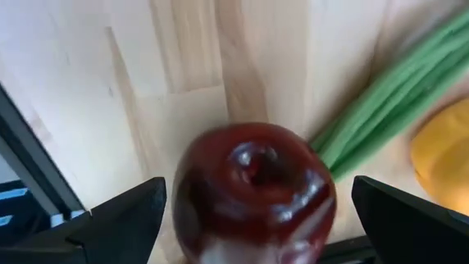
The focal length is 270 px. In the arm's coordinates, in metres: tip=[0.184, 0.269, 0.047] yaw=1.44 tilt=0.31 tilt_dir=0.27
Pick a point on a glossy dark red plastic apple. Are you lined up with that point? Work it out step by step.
Glossy dark red plastic apple: pixel (255, 204)
Spot straight below the gripper: (267, 193)
Offset right in the picture ≈ -0.007 m
Offset up in the picture ≈ 0.006 m, ignoring height (the point only appears below the landing spot because of the viewpoint)
Picture right, in the arm's axes = (cos(yaw), sin(yaw)) = (cos(1.44), sin(1.44)) = (0.130, 0.991)
Picture up, in the arm's axes = (-sin(yaw), cos(yaw)) = (-0.991, 0.130)
Move = offset right × picture right + offset up × picture up = -0.007 × (0.130, 0.991) + 0.006 × (-0.991, 0.130) = (-0.007, -0.006) m
Target = tip + move = (0.184, 0.269) + (-0.007, -0.006) = (0.177, 0.263) m
Distance to move = √((-0.007)² + (-0.006)²) = 0.009 m
Lined up (within 0.02 m)? 0.009 < 0.02, so yes
